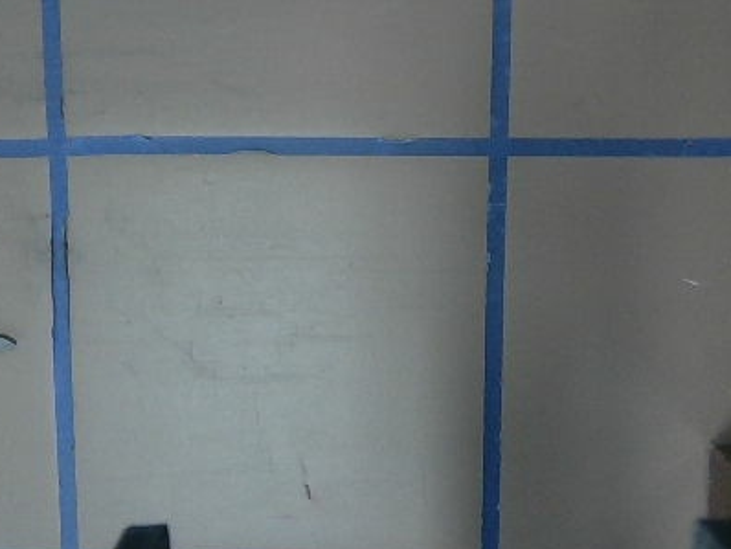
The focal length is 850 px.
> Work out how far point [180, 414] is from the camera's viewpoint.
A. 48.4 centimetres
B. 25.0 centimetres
A. 48.4 centimetres
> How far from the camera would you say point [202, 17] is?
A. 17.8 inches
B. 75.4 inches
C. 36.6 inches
A. 17.8 inches
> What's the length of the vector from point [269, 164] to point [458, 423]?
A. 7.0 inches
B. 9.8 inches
A. 7.0 inches
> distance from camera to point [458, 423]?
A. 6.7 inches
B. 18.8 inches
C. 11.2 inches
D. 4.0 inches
B. 18.8 inches
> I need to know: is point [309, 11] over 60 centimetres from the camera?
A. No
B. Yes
A. No
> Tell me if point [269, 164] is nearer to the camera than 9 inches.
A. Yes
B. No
B. No
